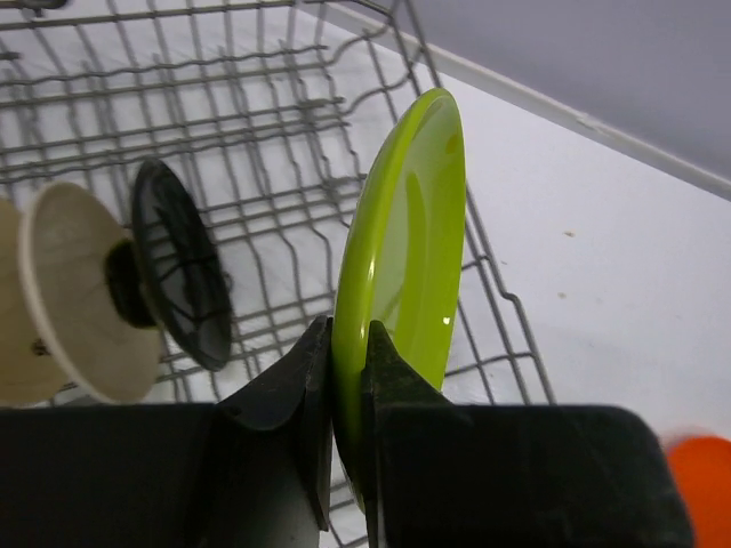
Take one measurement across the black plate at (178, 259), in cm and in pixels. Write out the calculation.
True size ≈ 13.8 cm
Edges: (147, 160), (213, 370)
Size in pixels = √((213 − 147)² + (370 − 160)²) = 220 px
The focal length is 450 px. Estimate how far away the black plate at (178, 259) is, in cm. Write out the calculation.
Depth = focal length × true size ÷ size in pixels = 450 × 13.8 ÷ 220 = 28.2 cm
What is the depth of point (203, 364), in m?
0.274
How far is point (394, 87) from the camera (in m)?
0.457
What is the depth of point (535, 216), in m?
0.476
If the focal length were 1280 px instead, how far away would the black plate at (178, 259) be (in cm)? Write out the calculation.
Depth = focal length × true size ÷ size in pixels = 1280 × 13.8 ÷ 220 = 80.3 cm
